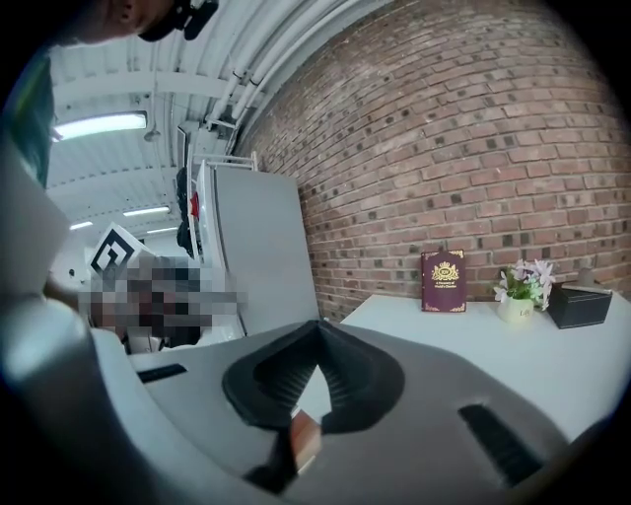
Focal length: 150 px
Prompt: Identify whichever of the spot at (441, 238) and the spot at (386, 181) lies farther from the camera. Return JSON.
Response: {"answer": "spot at (386, 181)"}

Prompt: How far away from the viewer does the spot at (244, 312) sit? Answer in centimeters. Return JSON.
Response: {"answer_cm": 62.8}

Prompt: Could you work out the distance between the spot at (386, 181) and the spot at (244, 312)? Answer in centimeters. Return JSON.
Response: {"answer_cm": 89.9}

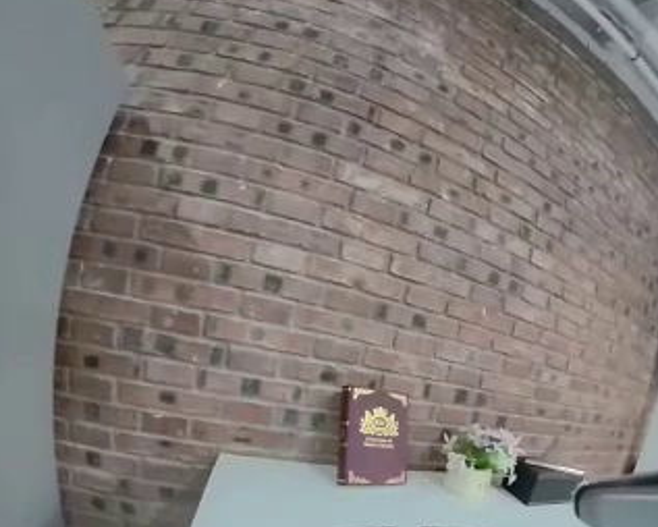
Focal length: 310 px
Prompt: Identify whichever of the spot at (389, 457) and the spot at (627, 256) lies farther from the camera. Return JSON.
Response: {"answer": "spot at (627, 256)"}

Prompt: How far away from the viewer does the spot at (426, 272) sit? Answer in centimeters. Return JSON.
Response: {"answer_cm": 79.2}

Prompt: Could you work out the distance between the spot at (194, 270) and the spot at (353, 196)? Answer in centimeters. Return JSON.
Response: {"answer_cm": 40.0}

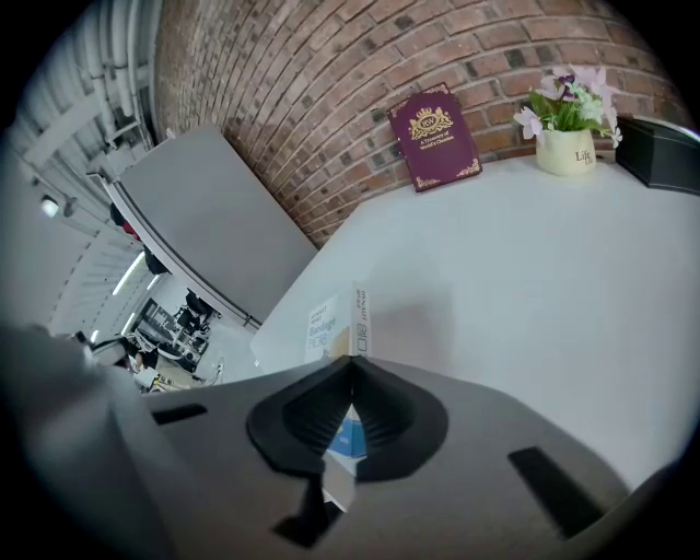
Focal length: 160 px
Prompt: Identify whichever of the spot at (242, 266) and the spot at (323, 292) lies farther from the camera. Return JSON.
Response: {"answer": "spot at (242, 266)"}

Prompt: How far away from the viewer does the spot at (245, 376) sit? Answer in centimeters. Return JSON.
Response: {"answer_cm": 157.6}

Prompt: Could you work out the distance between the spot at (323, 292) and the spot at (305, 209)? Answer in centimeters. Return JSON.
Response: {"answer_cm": 64.4}

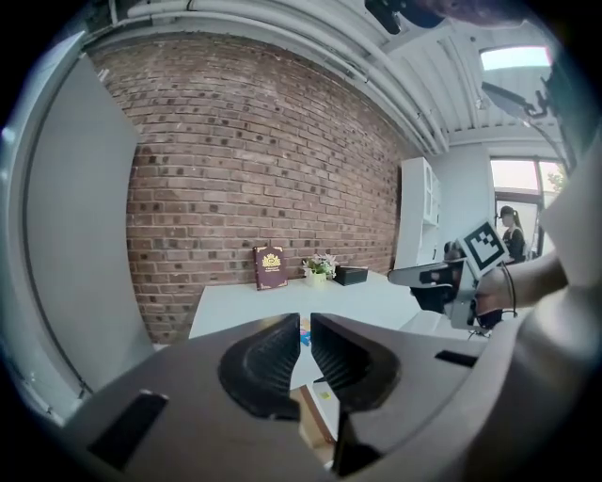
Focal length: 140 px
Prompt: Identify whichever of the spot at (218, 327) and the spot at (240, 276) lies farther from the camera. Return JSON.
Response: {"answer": "spot at (240, 276)"}

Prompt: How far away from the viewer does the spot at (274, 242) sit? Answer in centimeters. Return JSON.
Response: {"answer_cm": 81.7}

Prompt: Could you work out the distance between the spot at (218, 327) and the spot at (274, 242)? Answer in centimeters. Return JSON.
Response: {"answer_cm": 52.1}

